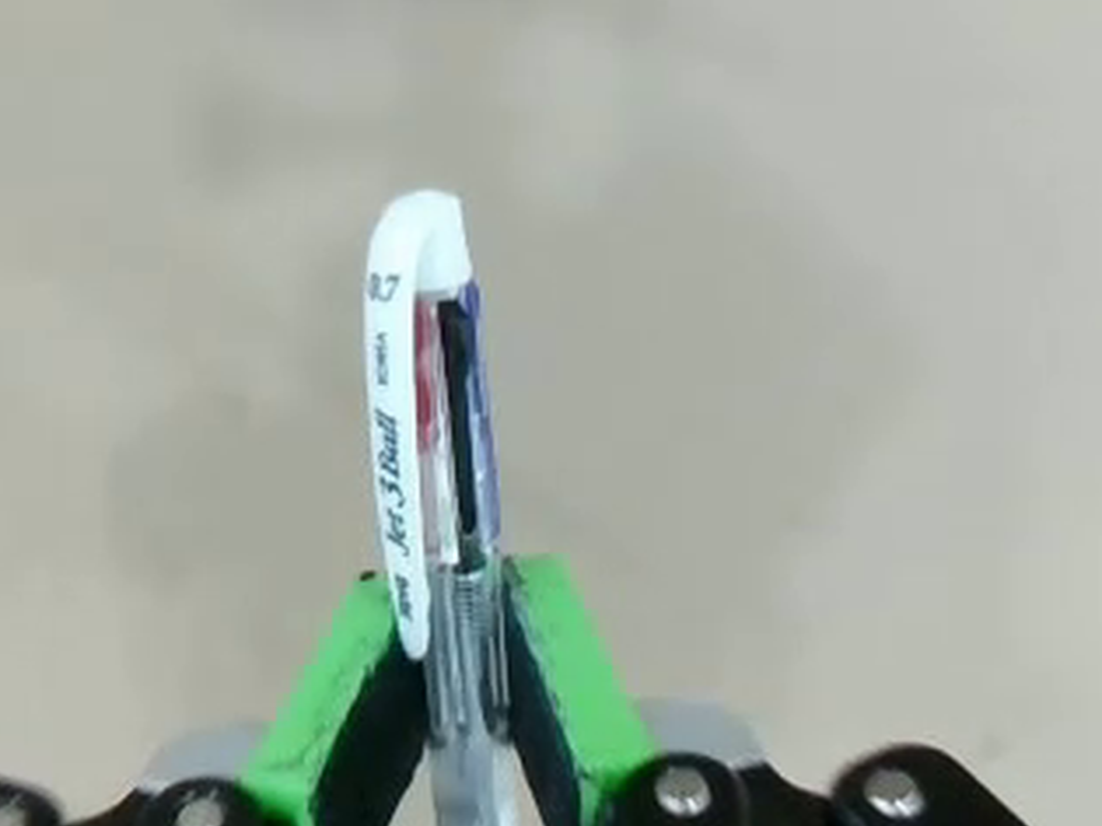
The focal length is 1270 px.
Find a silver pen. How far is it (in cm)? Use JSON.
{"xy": [425, 383], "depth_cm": 13.0}
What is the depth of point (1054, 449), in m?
0.240
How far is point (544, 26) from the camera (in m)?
0.222
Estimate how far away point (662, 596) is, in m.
0.244
